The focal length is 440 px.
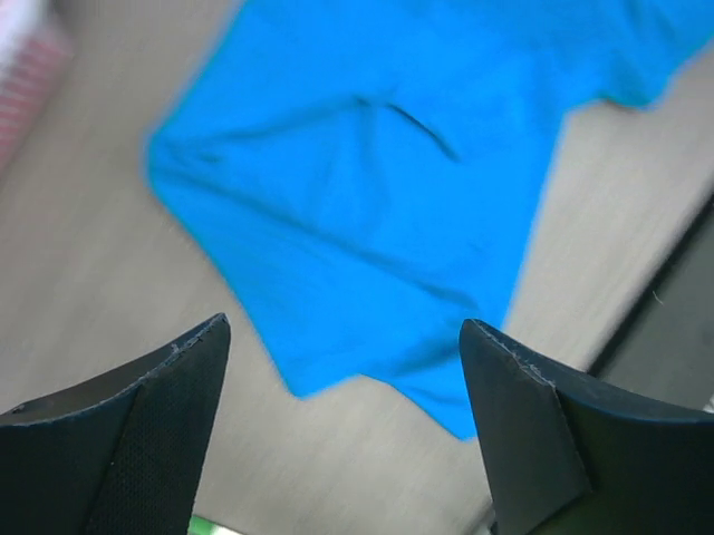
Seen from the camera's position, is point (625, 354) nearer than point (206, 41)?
No

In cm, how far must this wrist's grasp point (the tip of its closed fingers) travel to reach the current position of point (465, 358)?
4.0

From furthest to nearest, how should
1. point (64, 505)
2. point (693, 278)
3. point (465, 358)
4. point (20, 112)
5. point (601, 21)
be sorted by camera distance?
point (693, 278) → point (601, 21) → point (20, 112) → point (465, 358) → point (64, 505)

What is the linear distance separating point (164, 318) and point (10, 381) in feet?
0.441

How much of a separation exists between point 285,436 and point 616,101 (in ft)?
1.298

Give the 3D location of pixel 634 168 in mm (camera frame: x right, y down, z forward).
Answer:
(236, -87, 371)

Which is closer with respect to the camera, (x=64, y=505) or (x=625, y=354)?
(x=64, y=505)

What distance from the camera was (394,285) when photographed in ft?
1.189

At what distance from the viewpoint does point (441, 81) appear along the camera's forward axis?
34.7 cm

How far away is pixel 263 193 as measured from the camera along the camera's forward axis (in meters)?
0.348

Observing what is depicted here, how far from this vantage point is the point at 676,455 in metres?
0.052

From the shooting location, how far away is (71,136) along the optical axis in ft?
1.098

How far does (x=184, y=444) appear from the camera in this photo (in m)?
0.108

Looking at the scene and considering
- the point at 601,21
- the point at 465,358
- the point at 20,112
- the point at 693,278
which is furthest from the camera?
the point at 693,278

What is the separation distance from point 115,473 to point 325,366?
0.293 metres

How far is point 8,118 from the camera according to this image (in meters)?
0.309

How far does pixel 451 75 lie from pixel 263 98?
14.9 centimetres

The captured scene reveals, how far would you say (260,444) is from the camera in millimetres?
372

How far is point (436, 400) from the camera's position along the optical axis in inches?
14.55

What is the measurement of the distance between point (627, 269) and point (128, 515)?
1.351 feet

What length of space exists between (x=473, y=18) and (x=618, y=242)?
0.224 m

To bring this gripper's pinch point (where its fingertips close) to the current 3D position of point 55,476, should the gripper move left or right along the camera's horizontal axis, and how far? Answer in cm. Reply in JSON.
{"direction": "left", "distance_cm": 3.9}

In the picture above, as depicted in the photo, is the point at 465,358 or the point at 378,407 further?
the point at 378,407

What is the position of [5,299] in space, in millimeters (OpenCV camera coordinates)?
(-280, 23, 344)

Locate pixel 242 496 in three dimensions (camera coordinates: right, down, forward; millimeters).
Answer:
(-100, 196, 376)

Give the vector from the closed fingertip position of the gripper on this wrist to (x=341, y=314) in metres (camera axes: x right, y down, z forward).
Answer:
(-0.010, 0.019, 0.213)

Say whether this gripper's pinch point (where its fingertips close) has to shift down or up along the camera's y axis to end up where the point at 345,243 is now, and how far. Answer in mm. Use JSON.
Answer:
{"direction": "up", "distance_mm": 40}
